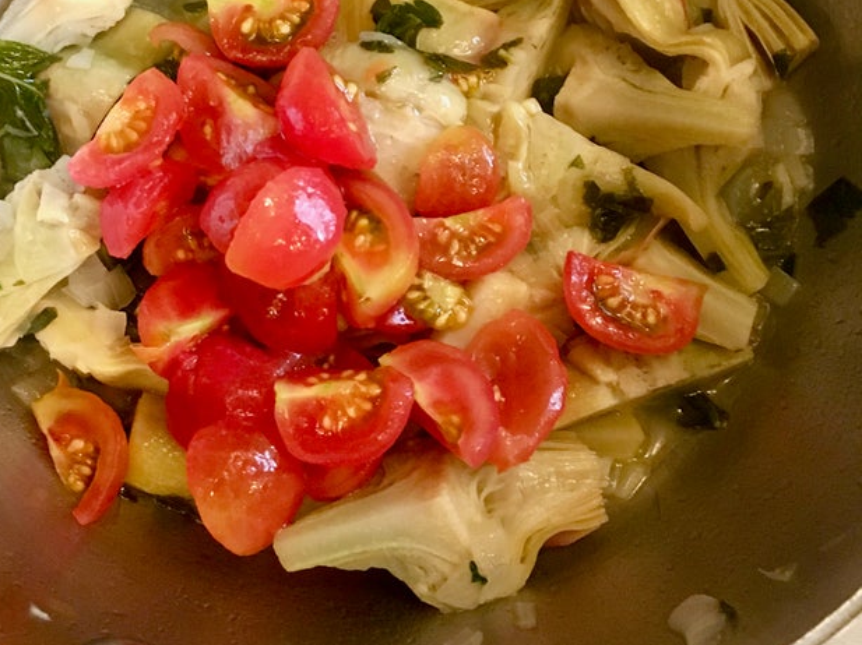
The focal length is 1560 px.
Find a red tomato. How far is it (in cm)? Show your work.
Location: (520, 383)
Edge pixels: (516, 310), (526, 458)
Apparent span = sqrt((526 - 516)**2 + (458 - 310)**2) = 148 px
Real span ~ 2.7 cm
Depth = focal length * real span / apparent span = 1560 * 2.7 / 148 = 28.5 cm
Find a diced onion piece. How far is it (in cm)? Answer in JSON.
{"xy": [699, 623], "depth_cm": 27.0}
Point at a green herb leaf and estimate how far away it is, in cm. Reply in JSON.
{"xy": [10, 101], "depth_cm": 31.7}
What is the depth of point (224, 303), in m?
0.291
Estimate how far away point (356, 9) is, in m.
0.323
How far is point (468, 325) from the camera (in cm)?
29.1
